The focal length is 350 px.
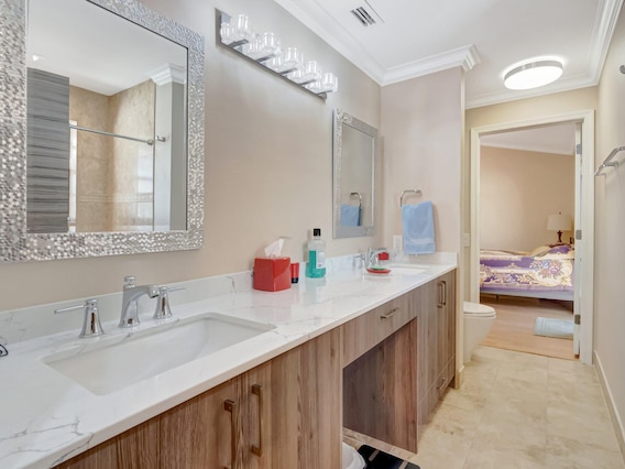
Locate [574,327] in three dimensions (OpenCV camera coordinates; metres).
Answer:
(2.25, 0.80, 2.87)

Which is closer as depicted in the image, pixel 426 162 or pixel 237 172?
pixel 237 172

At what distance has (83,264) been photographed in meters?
1.03

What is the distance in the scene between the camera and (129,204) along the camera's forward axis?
1140mm

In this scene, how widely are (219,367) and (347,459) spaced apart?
1055 mm

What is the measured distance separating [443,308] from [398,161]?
115cm

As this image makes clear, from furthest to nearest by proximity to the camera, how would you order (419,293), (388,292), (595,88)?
(595,88) > (419,293) > (388,292)

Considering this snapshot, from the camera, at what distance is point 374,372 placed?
182 centimetres

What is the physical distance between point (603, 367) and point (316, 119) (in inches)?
99.9

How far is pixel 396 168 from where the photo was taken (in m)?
2.63

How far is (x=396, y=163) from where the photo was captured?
2632 millimetres

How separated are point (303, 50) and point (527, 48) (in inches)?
62.1

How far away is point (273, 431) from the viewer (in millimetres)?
839

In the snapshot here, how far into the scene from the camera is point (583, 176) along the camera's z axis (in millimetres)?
2752

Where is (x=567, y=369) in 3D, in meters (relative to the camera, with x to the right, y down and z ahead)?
(1.99, 1.05, 2.62)

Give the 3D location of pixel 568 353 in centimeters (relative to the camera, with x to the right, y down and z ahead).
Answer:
(221, 103, 290)

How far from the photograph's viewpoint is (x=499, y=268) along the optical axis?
461cm

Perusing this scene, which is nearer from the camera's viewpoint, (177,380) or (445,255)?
(177,380)

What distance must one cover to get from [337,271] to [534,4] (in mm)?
1845

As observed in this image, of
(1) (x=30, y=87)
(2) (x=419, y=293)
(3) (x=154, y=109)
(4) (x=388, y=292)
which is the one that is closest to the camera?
(1) (x=30, y=87)

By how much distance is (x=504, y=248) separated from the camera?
6.38m

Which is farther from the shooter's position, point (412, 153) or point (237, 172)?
point (412, 153)

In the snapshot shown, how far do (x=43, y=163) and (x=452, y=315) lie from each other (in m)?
2.29
